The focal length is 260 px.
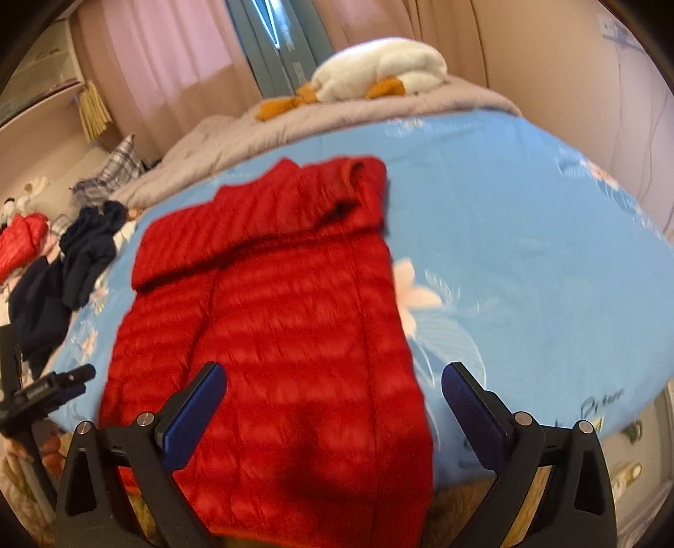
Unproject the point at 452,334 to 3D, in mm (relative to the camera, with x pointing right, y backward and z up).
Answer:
(94, -194, -36)

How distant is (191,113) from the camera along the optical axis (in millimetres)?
1126

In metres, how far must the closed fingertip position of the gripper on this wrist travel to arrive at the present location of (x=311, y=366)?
0.071

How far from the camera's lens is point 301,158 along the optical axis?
556mm

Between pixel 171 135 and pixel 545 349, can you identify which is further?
pixel 171 135

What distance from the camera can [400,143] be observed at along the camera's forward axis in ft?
1.581

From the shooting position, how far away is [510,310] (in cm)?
19.0

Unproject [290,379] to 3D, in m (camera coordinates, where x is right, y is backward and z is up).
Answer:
(-0.036, -0.189, -0.069)

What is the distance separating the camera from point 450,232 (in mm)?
269

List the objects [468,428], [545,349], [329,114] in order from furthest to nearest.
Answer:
[329,114], [545,349], [468,428]

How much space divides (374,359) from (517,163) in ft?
1.394

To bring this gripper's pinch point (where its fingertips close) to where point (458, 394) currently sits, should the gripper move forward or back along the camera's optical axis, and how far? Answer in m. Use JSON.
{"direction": "back", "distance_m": 0.039}

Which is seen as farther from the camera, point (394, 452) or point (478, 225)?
point (478, 225)

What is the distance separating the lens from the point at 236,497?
0.133 m

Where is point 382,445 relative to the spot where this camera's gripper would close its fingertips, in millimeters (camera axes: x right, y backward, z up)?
(29, -17, -65)

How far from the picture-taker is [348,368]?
0.615 ft

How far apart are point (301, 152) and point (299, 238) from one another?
43.3 cm

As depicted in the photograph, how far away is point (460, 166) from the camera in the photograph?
0.362 metres

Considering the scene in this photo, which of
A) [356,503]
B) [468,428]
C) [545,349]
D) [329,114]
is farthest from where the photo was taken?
[329,114]

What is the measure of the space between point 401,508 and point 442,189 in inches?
14.41

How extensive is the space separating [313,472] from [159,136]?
1890 mm

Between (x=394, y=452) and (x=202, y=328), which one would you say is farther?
(x=202, y=328)

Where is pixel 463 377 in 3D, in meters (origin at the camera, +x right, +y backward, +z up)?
(0.050, -0.089, -0.034)

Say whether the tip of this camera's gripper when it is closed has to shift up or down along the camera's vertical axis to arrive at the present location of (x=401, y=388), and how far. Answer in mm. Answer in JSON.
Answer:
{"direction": "down", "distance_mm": 33}

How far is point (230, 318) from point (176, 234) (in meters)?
0.208

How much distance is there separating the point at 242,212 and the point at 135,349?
0.232 m

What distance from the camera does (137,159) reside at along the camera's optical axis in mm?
1014
